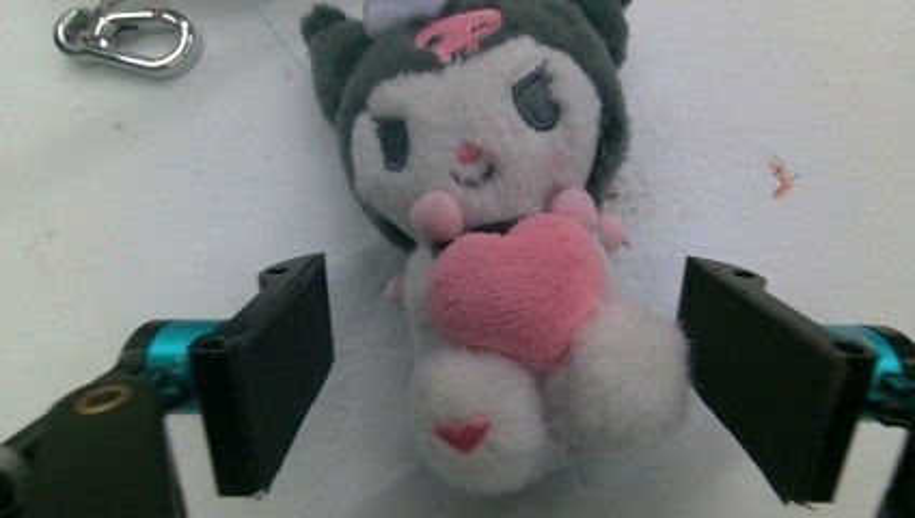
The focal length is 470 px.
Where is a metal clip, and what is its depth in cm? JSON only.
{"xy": [89, 29], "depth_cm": 16.0}
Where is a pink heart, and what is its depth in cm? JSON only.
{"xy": [519, 281], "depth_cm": 7.5}
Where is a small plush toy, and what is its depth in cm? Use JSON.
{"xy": [469, 85], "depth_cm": 8.7}
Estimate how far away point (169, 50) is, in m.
0.162
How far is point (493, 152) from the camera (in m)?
0.085
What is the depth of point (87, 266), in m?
0.141
